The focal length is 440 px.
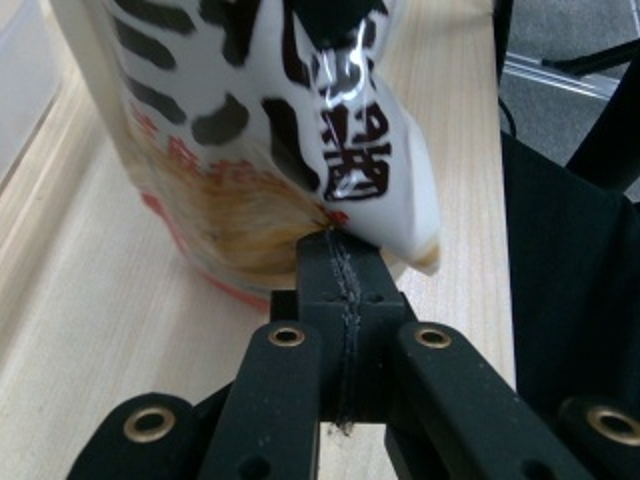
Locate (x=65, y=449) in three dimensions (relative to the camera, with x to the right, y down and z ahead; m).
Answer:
(-0.085, 0.070, 0.139)

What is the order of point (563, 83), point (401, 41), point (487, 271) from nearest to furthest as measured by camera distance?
1. point (487, 271)
2. point (401, 41)
3. point (563, 83)

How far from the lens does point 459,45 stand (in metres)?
0.264

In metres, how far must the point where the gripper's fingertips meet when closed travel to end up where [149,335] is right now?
0.086

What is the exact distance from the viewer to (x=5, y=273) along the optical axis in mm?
160

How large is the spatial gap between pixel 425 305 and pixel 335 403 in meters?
0.115

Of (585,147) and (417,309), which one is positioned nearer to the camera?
(417,309)

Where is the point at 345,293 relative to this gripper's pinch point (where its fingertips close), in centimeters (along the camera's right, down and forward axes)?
(0.2, 0.2, -3.7)

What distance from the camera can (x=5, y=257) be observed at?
16.2cm

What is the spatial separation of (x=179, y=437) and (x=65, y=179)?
16.6 cm

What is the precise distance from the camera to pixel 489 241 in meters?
0.206

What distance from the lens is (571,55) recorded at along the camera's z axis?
52.15 inches

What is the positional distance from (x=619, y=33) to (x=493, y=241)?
1.615 meters

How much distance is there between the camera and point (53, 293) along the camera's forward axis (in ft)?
0.524

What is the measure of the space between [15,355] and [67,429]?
0.110ft

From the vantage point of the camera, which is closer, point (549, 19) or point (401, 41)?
point (401, 41)

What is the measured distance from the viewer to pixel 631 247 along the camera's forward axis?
284 mm

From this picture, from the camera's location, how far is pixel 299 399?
56 millimetres

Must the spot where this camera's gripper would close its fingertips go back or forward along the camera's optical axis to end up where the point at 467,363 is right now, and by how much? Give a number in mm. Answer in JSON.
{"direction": "back", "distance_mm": 48}

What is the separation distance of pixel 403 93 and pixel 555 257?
5.66 inches

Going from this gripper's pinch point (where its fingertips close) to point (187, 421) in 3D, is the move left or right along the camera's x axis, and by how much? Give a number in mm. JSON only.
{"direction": "left", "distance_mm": 20}

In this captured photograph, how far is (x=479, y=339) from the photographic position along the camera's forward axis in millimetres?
183

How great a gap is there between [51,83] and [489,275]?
8.51 inches

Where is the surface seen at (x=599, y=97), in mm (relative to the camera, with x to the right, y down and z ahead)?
(792, -407, 1276)

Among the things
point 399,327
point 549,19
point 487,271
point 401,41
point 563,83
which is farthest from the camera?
point 549,19

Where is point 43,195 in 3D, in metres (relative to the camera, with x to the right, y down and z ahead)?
(-0.117, -0.019, 0.176)

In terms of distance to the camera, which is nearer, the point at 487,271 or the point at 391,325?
the point at 391,325
